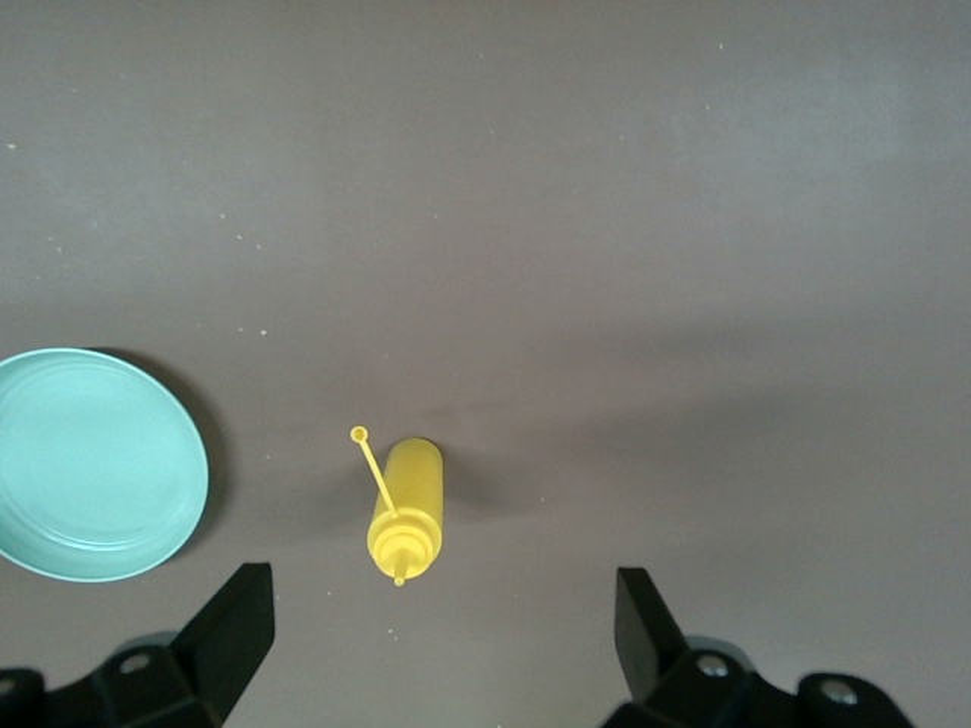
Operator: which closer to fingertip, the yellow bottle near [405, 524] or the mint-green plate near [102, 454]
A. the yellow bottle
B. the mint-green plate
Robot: A.
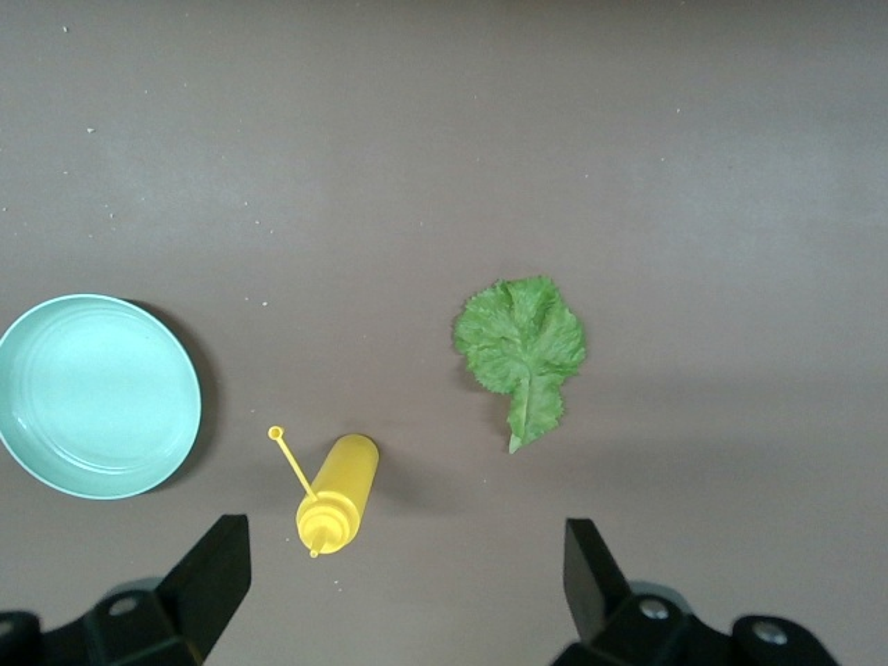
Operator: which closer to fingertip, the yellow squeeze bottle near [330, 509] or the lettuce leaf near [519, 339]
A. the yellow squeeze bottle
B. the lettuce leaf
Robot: A.
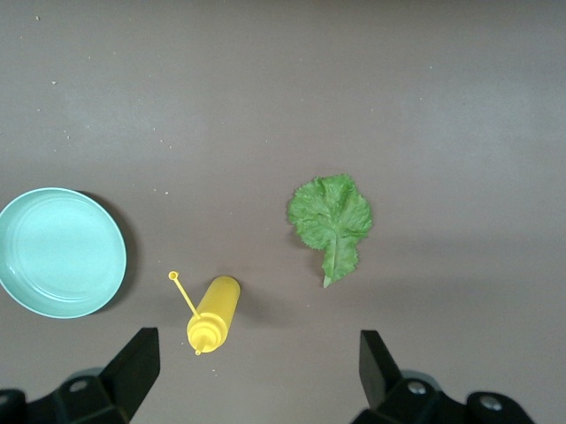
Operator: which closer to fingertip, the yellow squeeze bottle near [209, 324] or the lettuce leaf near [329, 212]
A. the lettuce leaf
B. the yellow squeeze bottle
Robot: B.
